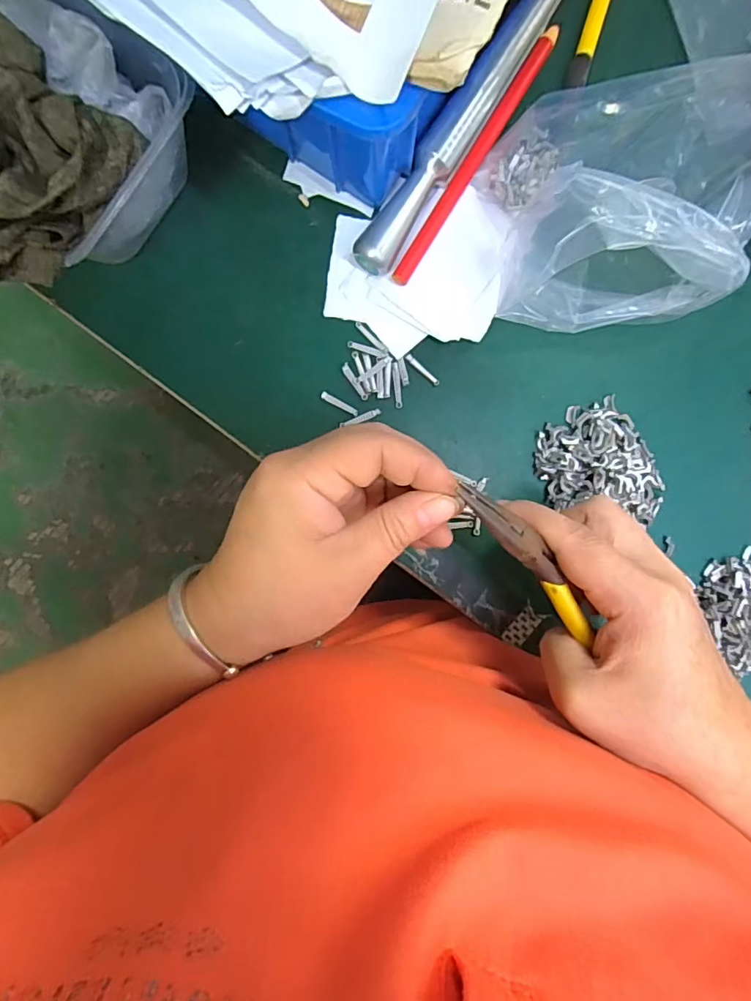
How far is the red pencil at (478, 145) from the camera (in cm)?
26.8
